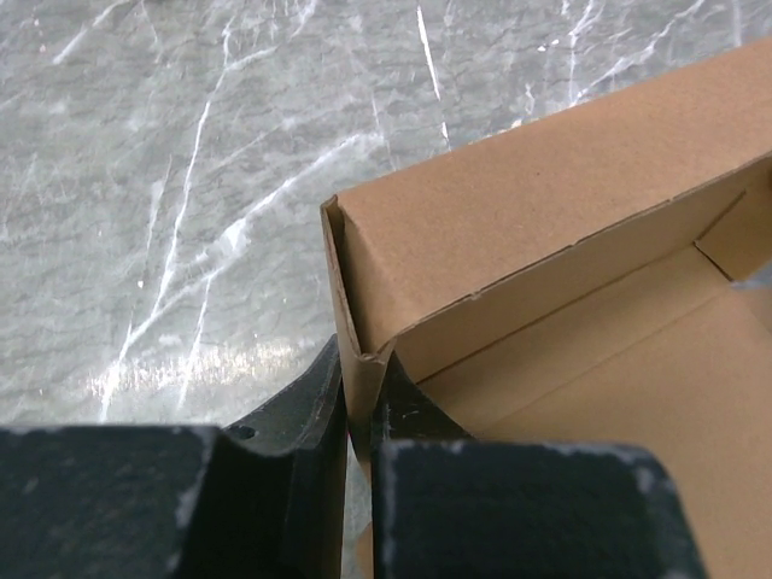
(1) How far left or right of the fingertips is the box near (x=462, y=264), in cm?
Solution: right 2.2
(2) what is distance of the box to the camera
Measure in cm.
Solution: 9.9
